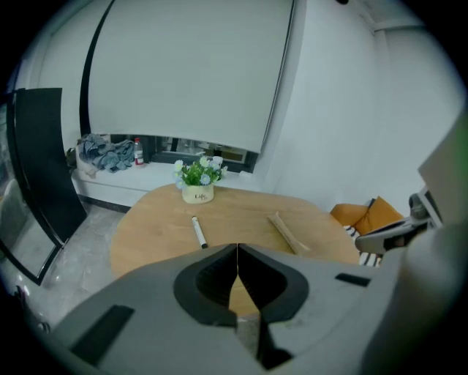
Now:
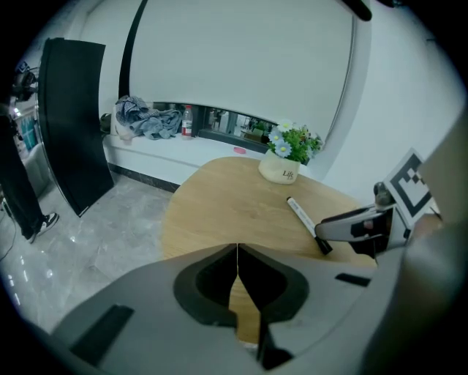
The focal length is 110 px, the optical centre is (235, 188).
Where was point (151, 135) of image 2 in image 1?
[110, 169]
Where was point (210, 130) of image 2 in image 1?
[163, 152]
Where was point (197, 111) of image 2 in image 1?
[146, 140]
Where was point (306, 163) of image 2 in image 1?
[251, 171]
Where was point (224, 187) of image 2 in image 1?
[148, 216]
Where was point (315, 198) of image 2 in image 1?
[229, 211]
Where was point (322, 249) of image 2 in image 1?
hidden
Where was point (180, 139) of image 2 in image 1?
[135, 168]
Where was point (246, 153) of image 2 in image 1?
hidden
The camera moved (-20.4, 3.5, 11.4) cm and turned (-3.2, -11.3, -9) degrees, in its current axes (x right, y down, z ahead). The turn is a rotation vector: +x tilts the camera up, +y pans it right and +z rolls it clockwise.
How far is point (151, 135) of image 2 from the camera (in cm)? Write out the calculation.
Match in image 1: (110, 169)
Lens distortion: too large to triangulate
Depth ≈ 56.1 cm
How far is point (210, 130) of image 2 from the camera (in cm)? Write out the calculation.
Match in image 1: (163, 152)
Lens distortion: too large to triangulate
Depth ≈ 85.1 cm
